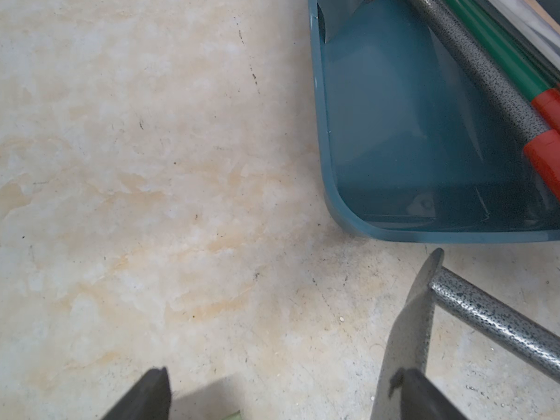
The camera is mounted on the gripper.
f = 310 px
* **the speckled grey shaft at 475,61 lateral offset from the fingertips:** 17 cm right.
* **the speckled grey shaft at 475,61 forward separation from fingertips along the tool axis:** 22 cm.
